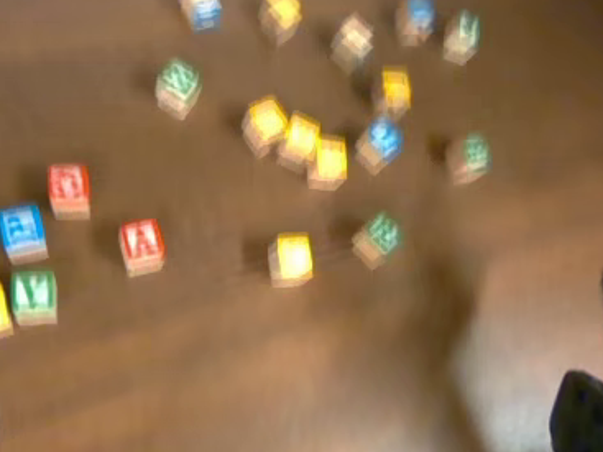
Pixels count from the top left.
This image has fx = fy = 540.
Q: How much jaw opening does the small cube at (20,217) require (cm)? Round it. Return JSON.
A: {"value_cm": 3}
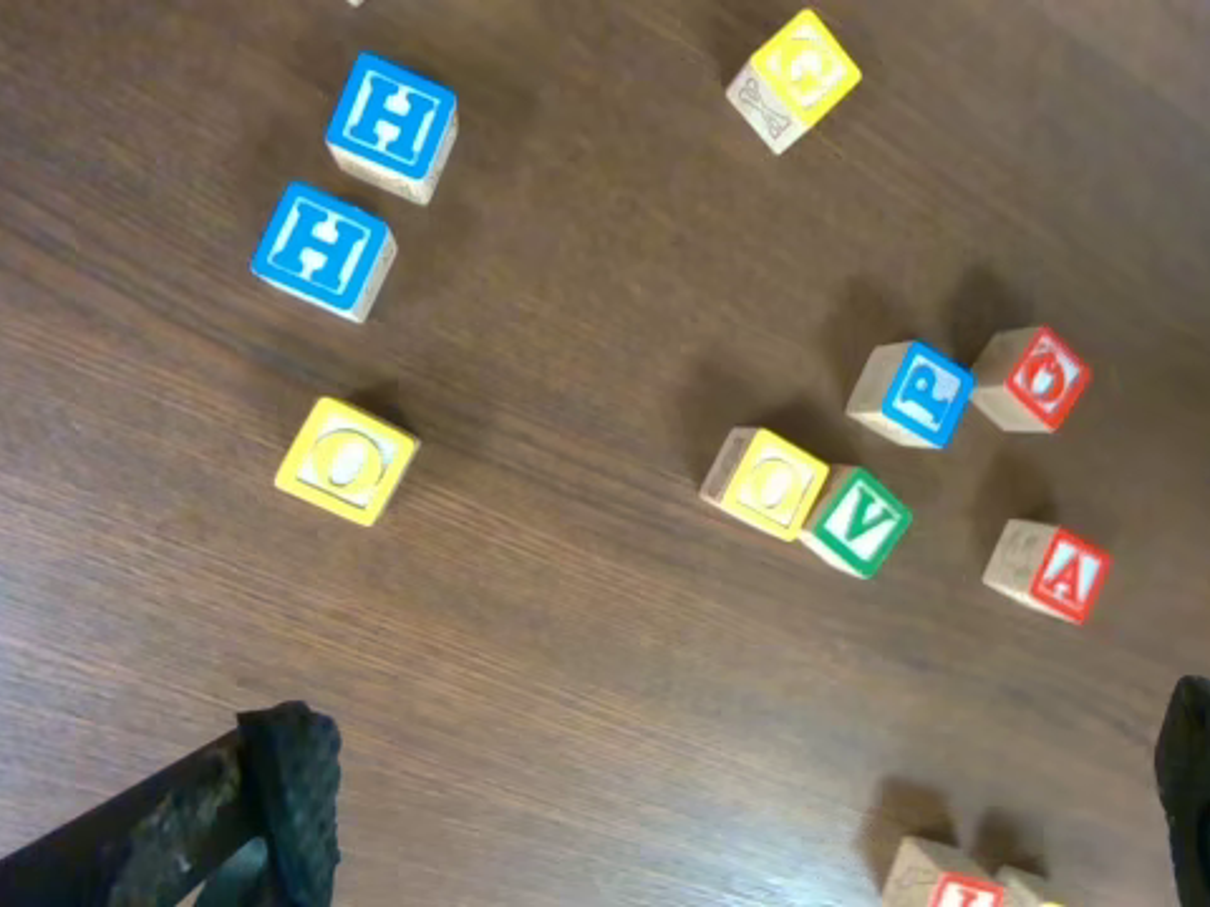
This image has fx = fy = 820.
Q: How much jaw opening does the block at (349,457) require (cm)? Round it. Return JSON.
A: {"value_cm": 3}
